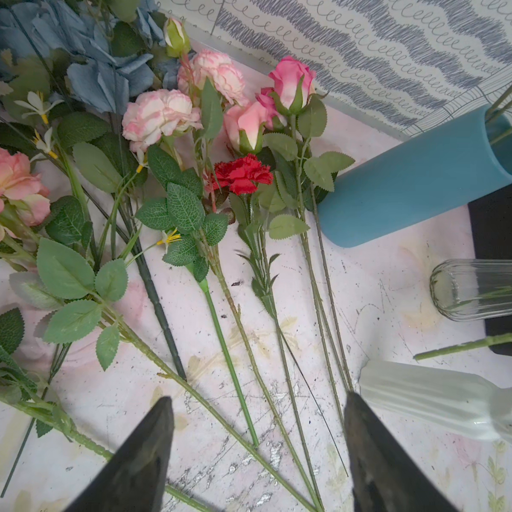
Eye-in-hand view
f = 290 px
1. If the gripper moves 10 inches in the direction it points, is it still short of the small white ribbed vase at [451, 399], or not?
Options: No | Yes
No
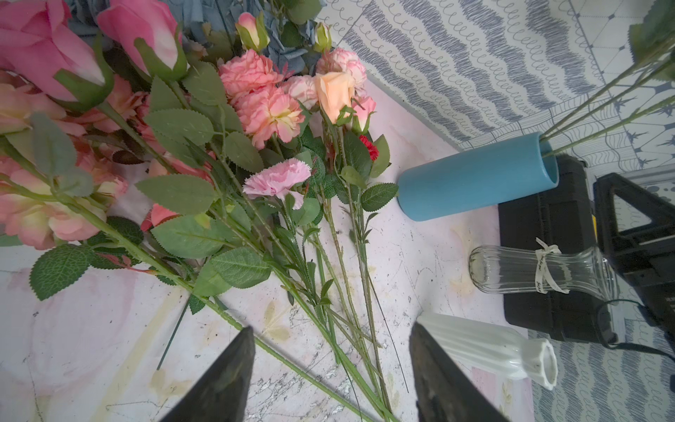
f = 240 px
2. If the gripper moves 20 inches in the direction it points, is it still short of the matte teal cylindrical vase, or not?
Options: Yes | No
No
